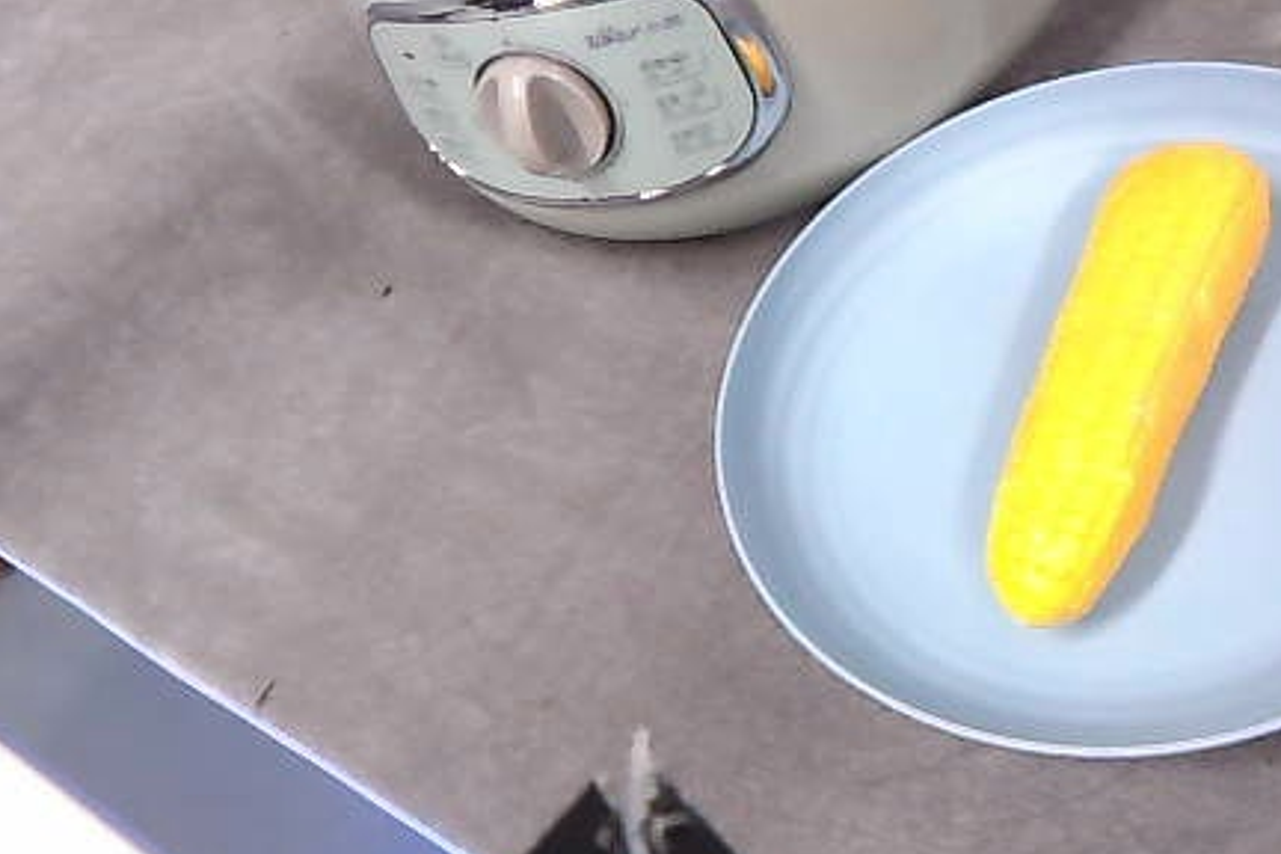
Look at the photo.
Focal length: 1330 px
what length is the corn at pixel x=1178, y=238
13.0 centimeters
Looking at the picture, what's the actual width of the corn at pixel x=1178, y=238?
3.6 centimeters
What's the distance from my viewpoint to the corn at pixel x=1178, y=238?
32.2 centimeters
